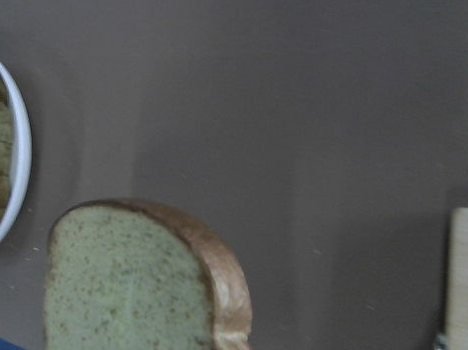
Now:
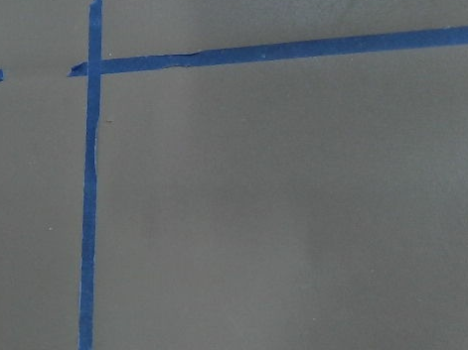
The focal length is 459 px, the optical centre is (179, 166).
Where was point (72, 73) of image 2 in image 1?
out of view
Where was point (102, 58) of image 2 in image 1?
out of view
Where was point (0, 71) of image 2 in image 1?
out of view
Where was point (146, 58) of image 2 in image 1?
out of view
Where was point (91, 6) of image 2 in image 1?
out of view
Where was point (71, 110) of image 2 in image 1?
out of view
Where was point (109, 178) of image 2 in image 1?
out of view
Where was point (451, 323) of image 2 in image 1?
out of view
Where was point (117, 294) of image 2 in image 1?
out of view
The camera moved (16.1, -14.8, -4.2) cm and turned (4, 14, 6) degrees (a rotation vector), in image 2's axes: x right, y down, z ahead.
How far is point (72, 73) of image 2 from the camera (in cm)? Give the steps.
Same point in image 1: out of view, so can't triangulate
Depth ~ 32.1 cm
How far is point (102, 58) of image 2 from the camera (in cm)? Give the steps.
Same point in image 1: out of view, so can't triangulate
Depth ~ 31.5 cm
